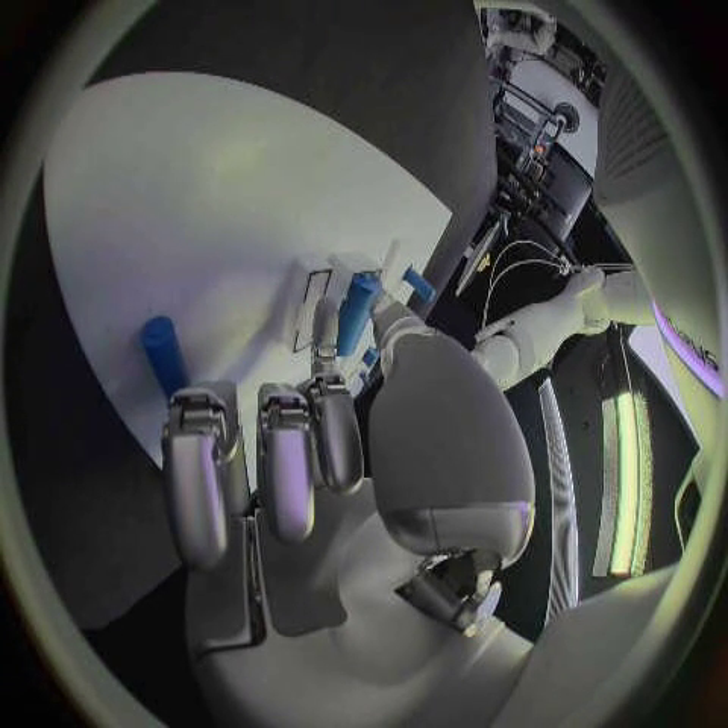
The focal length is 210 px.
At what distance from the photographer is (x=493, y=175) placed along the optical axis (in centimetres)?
33.2

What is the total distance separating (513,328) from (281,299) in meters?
0.427

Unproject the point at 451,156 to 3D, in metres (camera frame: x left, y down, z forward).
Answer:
(-0.102, -0.181, 0.166)

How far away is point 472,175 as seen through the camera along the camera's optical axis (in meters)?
0.240

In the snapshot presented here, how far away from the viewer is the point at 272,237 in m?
0.092

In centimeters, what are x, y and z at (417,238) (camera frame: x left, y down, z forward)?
(-7.2, -12.2, 22.5)

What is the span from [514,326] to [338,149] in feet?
1.374

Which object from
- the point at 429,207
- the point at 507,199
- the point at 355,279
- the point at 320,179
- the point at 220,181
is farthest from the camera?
the point at 507,199

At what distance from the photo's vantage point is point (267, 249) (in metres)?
0.094

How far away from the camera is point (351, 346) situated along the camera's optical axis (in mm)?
173

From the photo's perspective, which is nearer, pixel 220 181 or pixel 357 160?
pixel 220 181

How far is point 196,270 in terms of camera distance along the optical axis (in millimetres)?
69

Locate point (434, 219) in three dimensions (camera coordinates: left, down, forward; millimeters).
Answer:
(-99, -151, 230)

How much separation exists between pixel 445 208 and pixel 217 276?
0.915 ft

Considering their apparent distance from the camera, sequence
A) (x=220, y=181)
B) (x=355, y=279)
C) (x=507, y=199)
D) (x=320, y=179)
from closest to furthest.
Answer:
(x=220, y=181)
(x=320, y=179)
(x=355, y=279)
(x=507, y=199)

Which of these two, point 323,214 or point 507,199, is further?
point 507,199

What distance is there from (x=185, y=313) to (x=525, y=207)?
2.436 feet

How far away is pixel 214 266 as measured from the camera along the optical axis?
0.247 feet

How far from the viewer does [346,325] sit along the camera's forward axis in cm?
15.8

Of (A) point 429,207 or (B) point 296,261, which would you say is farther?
(A) point 429,207

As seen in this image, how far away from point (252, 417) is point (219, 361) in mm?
80

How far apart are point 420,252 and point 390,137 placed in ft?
0.566

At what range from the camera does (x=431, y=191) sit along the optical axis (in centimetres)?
18.3
